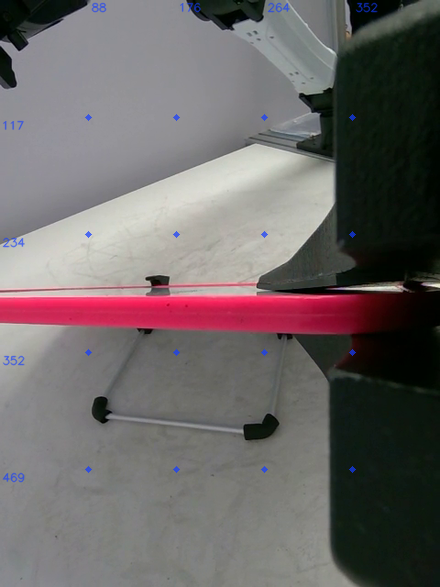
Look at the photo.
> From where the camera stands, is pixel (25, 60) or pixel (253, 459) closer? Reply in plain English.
Pretty sure it's pixel (253, 459).
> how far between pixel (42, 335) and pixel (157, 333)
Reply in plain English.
I'd say 15.4cm.
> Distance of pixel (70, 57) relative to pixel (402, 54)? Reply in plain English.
Around 85.4cm.
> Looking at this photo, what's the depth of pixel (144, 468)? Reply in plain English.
It's about 25.6cm away.
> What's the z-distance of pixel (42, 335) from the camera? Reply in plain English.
42.4cm or so.
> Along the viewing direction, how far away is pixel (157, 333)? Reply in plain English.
About 37.4cm from the camera.
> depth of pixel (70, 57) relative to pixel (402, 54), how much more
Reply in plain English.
It's 66.2cm farther away.
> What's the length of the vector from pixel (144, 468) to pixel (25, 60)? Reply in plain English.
About 76.2cm.
